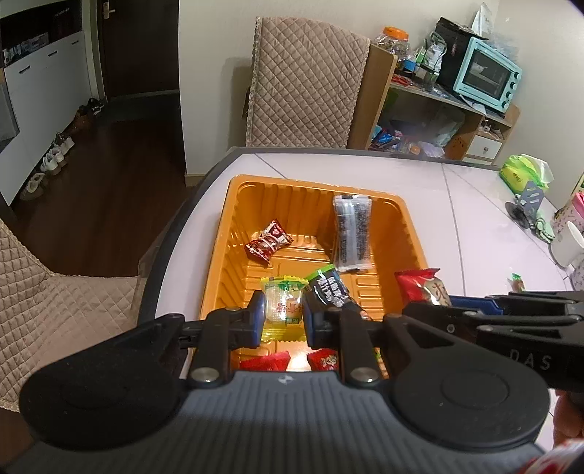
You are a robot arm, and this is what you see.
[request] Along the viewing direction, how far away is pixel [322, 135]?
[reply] 1.09 meters
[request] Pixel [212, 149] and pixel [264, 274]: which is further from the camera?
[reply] Pixel [212, 149]
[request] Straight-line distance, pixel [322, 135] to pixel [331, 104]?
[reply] 0.14 meters
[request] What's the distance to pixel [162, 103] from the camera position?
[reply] 2.16 meters
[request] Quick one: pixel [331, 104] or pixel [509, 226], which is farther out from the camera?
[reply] Pixel [331, 104]
